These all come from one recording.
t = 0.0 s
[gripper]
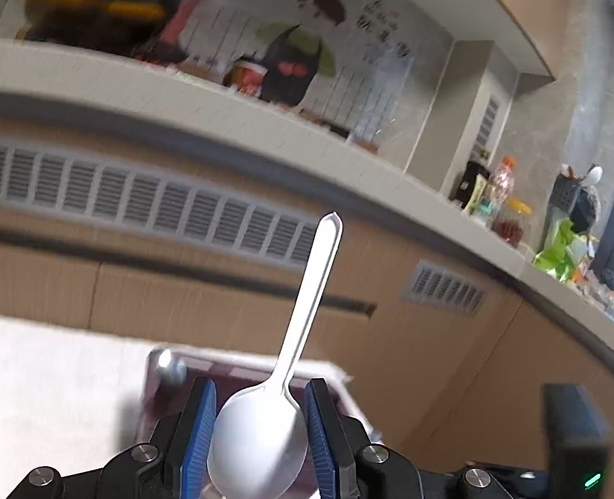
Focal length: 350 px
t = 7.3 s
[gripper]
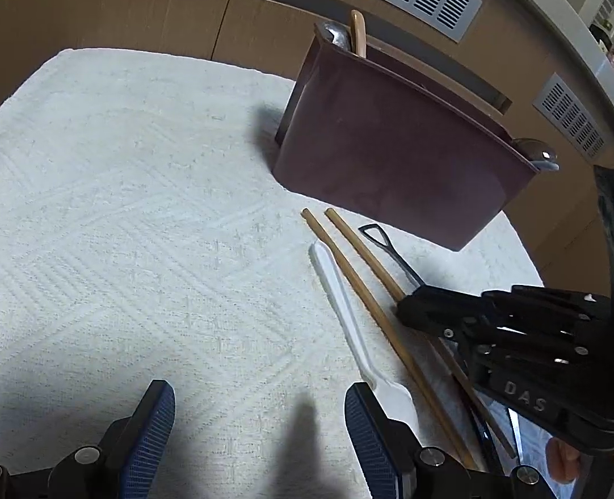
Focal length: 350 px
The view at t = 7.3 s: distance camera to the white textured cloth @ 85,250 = 0.14m
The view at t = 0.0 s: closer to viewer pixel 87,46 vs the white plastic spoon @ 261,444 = the white plastic spoon @ 261,444
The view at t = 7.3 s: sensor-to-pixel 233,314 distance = 0.16m
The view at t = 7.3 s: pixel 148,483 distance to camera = 0.07m
